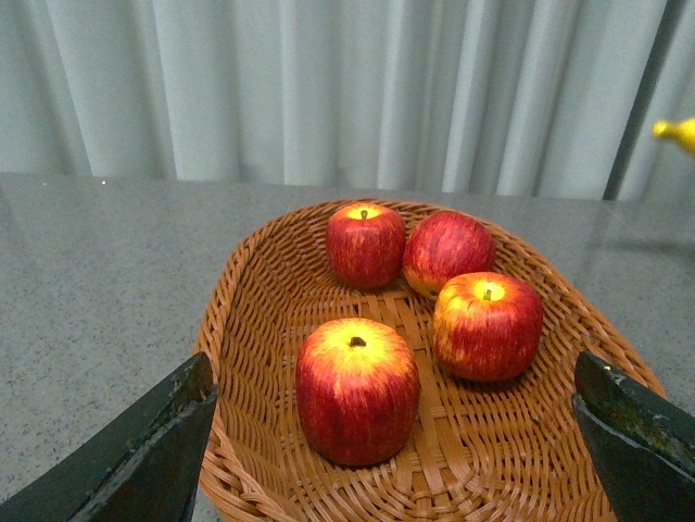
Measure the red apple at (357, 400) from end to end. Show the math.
Actual size ≈ 7.7 cm
Edge pixels: (357, 318), (357, 464)
Apparent size = 464 − 318 = 146 px
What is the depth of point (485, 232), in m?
0.334
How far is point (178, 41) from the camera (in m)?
0.564
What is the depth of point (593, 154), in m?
0.620
